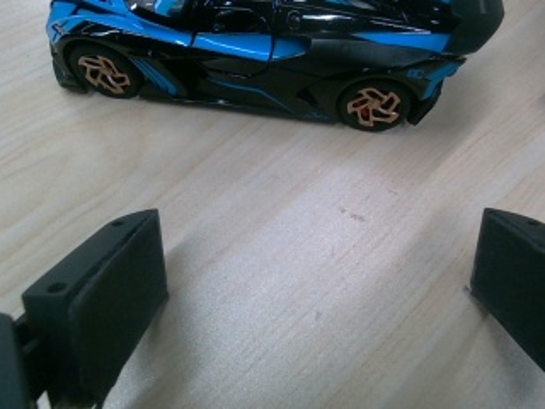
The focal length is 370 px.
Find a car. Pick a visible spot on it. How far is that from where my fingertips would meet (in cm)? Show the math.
Where the fingertips would meet: pixel (316, 225), depth ≈ 11.2 cm
Car: pixel (263, 51), depth ≈ 10.9 cm
Forward = object depth - fingertip depth = 10.9 - 11.2 = -0.3 cm
Right of the fingertips ≈ -1.6 cm
Down from the fingertips ≈ -5.2 cm
Straight-line distance = sqrt(forward^2 + right^2 + down^2) = sqrt((-0.3)^2 + (-1.6)^2 + (-5.2)^2) = 5.4 cm
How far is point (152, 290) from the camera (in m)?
0.083
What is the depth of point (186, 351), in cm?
9.1
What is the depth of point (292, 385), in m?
0.087
